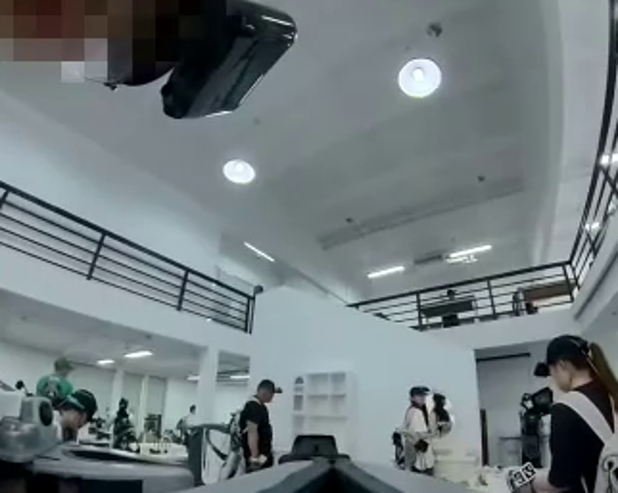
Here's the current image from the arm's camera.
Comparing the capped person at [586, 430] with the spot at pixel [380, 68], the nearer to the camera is the capped person at [586, 430].
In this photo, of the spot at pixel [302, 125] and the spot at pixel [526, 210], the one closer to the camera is the spot at pixel [302, 125].
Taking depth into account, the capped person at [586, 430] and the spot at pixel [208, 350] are 5.11 meters apart.
